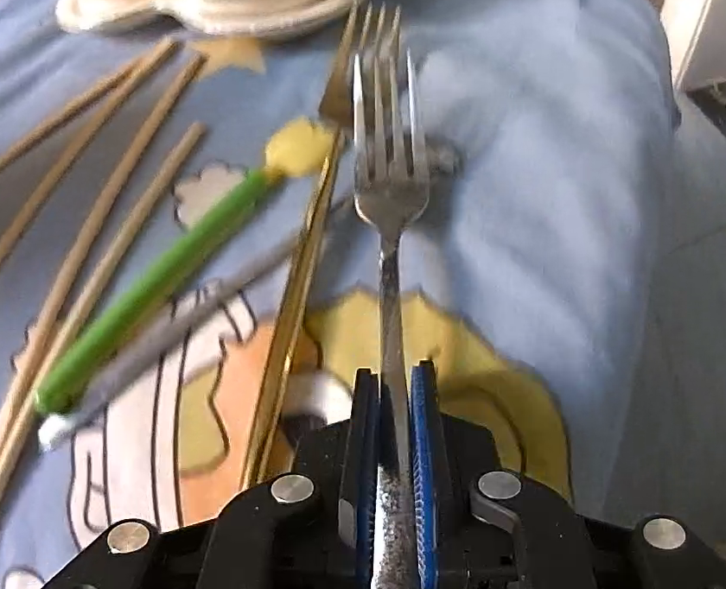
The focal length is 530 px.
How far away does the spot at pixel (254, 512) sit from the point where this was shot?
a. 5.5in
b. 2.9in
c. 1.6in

b

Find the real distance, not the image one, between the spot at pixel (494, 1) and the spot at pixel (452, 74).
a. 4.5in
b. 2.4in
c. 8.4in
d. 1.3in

b

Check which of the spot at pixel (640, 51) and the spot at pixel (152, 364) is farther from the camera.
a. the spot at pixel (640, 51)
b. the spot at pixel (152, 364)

a

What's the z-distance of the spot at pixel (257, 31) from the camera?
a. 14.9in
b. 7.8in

b

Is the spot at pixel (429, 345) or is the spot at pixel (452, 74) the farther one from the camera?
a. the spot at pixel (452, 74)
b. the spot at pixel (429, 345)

a

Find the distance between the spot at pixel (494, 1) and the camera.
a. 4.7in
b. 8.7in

b

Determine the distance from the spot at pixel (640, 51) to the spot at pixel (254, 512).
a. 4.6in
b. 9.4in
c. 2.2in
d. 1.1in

b

